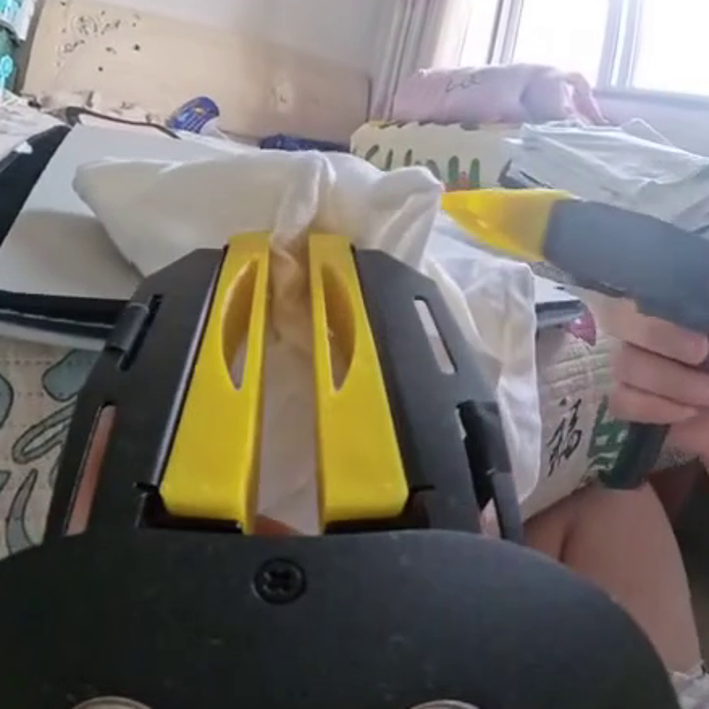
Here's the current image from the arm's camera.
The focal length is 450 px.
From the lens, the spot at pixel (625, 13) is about 5 feet away.
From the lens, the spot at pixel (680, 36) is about 5 feet away.
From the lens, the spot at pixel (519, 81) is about 5 feet away.
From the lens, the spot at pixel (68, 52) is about 6 feet away.
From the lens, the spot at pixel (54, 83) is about 6 feet away.
